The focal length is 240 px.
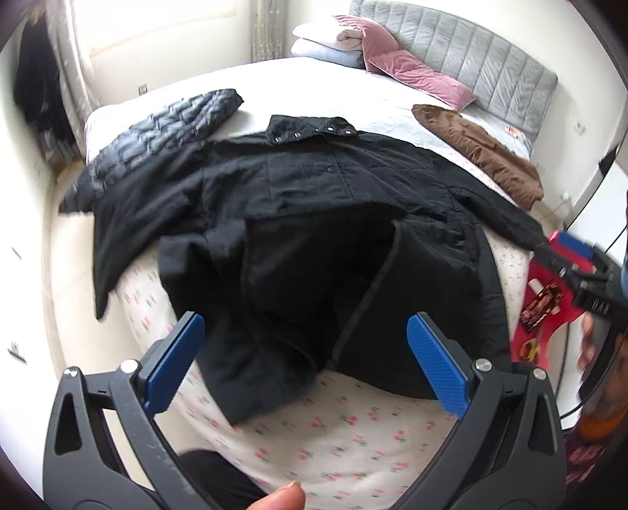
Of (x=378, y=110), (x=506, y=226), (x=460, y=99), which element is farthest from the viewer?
(x=460, y=99)

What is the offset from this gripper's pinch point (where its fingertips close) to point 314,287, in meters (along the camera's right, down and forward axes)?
(0.008, 0.005, 0.104)

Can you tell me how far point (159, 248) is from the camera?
0.254 metres

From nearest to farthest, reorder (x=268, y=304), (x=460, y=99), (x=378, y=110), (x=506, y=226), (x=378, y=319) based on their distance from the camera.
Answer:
(x=378, y=319), (x=268, y=304), (x=506, y=226), (x=378, y=110), (x=460, y=99)

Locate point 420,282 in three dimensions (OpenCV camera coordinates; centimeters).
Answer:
(10.0, 3.1, 19.3)

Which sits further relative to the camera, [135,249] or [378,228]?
[135,249]

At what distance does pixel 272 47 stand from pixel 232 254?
2465mm

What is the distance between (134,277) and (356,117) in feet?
2.243

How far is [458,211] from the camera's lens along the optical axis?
0.383 meters

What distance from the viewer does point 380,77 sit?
1.100 meters

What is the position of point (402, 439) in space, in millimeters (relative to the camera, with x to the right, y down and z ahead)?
(103, 206, 180)

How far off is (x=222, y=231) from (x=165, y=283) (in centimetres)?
9.1

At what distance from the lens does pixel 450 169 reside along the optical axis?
0.474 m

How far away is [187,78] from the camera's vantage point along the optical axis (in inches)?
60.05

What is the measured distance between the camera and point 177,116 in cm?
48.0

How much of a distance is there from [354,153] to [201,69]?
2041 millimetres

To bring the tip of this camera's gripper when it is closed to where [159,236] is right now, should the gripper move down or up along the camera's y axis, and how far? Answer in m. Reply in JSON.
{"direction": "up", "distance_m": 0.050}

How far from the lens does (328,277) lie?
235 mm

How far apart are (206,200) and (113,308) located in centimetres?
23.4

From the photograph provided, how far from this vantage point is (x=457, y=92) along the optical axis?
93.2 centimetres

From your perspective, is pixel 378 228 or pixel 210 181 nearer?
pixel 378 228

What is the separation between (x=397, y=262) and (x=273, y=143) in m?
0.387

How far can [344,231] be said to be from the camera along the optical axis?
0.218 m

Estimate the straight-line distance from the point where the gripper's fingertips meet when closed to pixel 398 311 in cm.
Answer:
9.5

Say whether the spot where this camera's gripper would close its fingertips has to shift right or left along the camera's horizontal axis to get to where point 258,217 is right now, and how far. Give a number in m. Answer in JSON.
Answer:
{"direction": "left", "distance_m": 0.044}

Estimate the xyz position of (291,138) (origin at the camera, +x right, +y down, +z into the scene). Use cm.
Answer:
(-3.1, -22.9, 47.1)

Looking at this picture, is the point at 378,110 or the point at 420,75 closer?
the point at 378,110
